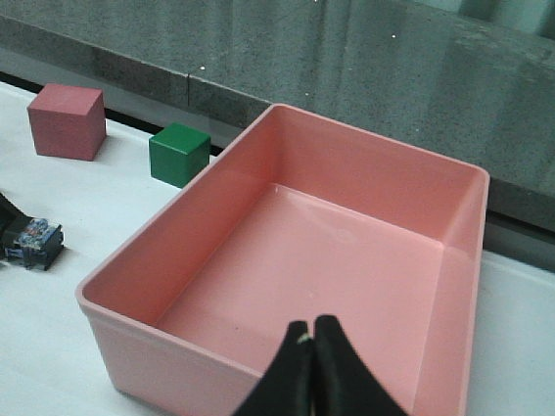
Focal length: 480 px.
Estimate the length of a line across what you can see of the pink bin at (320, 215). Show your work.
Physical size ≈ 25.7 cm
Opposite edges: (115, 252), (476, 289)
Apparent size = sqrt((476 - 115)^2 + (289 - 252)^2) = 363 px
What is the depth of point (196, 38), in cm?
63.3
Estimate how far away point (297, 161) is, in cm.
54.9
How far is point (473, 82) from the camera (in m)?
0.713
